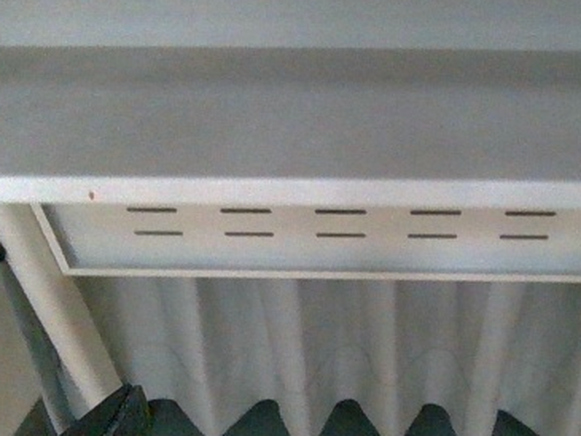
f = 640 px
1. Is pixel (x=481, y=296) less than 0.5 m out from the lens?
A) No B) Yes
A)
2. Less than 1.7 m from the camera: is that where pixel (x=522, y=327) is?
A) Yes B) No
A)
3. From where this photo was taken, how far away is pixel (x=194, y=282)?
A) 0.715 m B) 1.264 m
A)
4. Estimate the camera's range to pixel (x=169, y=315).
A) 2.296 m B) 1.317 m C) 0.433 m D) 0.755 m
D)
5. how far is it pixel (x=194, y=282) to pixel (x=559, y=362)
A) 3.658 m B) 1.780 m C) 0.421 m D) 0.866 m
C)
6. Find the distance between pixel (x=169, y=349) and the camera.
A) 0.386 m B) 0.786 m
B)
